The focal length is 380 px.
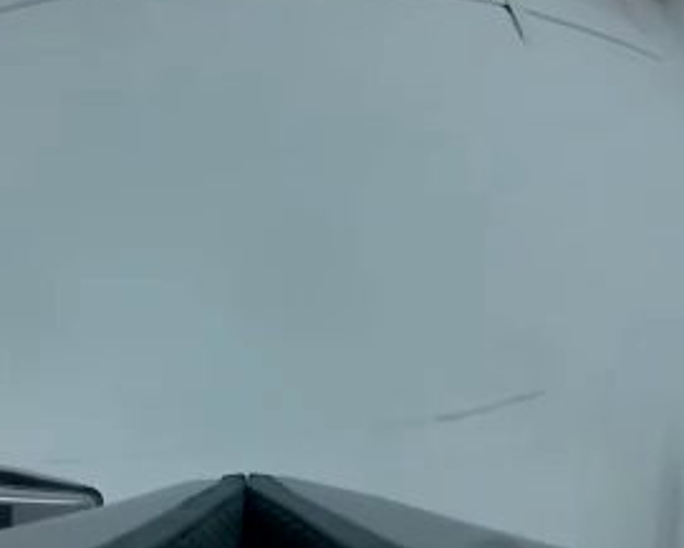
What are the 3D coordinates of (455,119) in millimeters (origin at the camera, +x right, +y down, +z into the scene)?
(283, -369, 913)

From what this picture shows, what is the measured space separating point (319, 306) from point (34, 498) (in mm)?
584

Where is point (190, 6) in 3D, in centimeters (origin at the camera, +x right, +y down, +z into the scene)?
(-33.8, -67.4, 79.1)

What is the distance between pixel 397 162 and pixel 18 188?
0.802 m

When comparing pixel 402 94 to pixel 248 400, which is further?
pixel 402 94

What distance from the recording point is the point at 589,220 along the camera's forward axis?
38.46 inches

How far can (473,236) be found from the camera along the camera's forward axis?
84.8cm

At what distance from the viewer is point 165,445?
576mm

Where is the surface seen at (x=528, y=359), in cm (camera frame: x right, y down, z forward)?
(41.6, 18.1, 82.6)

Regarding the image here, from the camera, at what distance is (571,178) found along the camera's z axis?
0.992m

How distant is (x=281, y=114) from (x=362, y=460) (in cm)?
71.5

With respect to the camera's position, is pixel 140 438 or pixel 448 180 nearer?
pixel 140 438

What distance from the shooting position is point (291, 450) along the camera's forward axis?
25.17 inches

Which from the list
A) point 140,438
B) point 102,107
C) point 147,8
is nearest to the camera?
point 140,438

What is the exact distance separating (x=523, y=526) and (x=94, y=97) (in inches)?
52.51

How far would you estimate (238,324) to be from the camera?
662 millimetres

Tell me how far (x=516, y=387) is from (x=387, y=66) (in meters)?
0.787

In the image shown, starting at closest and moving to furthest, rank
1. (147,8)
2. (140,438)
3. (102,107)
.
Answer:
(140,438), (102,107), (147,8)

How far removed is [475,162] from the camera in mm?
899

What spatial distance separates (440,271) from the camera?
0.804 m

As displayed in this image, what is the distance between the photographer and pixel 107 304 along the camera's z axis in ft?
1.962

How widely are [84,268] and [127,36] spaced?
57.5 centimetres
